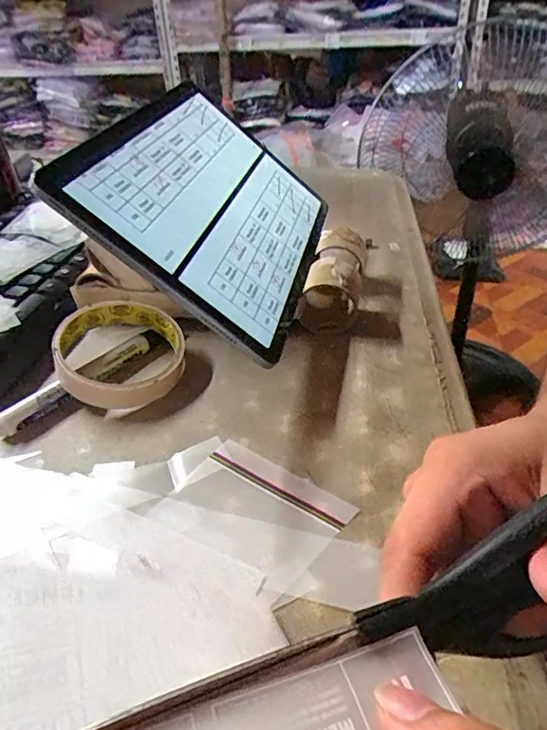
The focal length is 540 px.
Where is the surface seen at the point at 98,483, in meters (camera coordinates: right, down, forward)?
(-0.096, 0.065, 0.294)

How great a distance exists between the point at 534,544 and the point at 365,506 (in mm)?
128

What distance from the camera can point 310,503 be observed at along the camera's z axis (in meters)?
0.28

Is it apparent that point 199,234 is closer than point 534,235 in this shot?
Yes

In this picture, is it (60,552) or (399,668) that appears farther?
(60,552)

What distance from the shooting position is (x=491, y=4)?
189.4 cm

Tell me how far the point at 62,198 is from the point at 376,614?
244 millimetres

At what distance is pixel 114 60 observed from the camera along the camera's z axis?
7.057 ft

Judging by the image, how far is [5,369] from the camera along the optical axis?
0.36 meters

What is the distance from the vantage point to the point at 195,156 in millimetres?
399

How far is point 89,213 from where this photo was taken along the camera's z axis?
0.29m

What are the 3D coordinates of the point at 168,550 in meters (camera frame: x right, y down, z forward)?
(-0.050, 0.089, 0.256)

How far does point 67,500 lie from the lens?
0.935ft

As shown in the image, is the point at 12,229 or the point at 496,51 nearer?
the point at 12,229

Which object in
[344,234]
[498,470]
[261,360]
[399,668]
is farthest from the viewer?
[344,234]

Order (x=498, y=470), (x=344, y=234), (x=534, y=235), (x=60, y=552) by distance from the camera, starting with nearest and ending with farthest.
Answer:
(x=498, y=470), (x=60, y=552), (x=344, y=234), (x=534, y=235)

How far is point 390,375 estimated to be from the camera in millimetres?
356

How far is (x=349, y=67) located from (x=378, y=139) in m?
0.60

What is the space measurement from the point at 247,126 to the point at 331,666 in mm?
2432

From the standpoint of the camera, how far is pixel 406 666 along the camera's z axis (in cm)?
13.7

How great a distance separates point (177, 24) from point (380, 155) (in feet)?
3.09

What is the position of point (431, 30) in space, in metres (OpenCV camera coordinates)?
(0.591, -1.249, 2.018)

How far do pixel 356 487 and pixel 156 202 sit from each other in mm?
207
